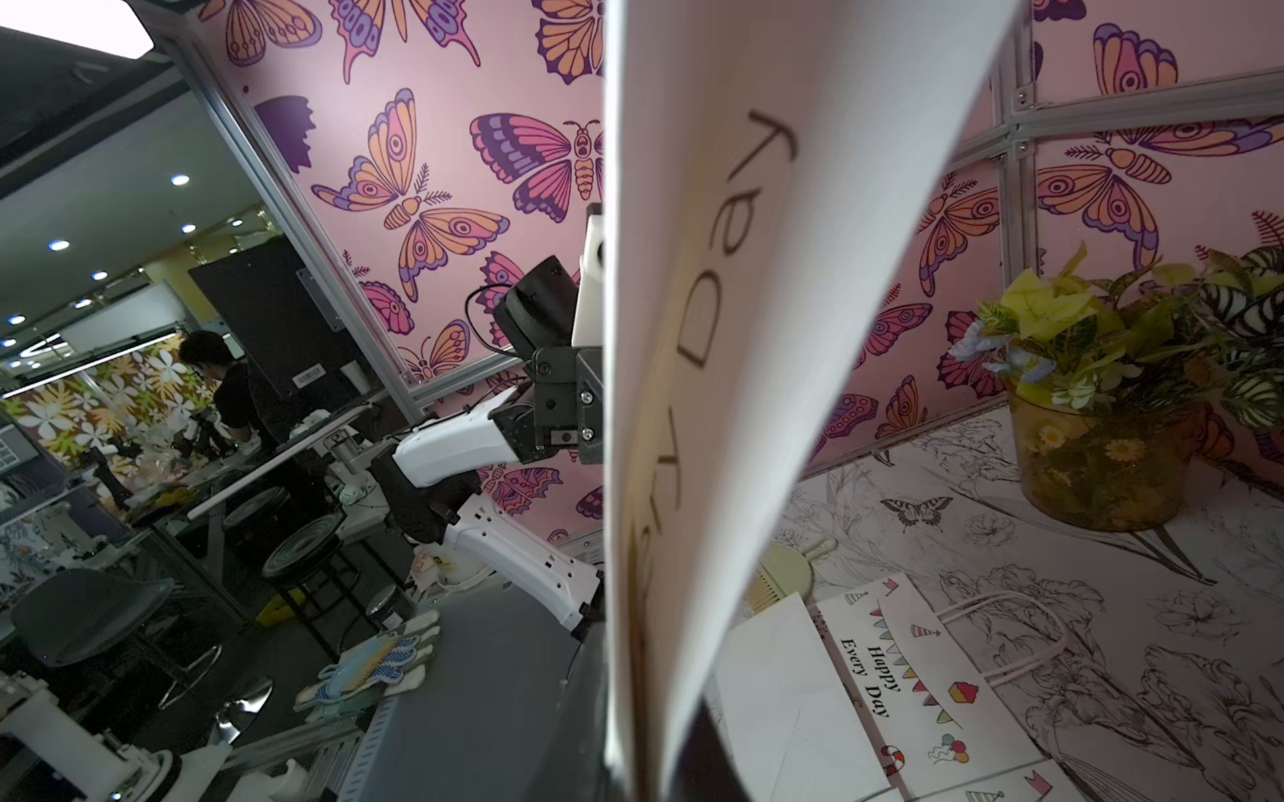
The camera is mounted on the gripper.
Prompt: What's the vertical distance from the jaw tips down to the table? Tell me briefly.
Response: I'd estimate 471 mm.

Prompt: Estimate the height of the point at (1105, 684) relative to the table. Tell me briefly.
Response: It's 0 mm up.

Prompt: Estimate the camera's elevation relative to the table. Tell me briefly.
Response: It's 551 mm up.

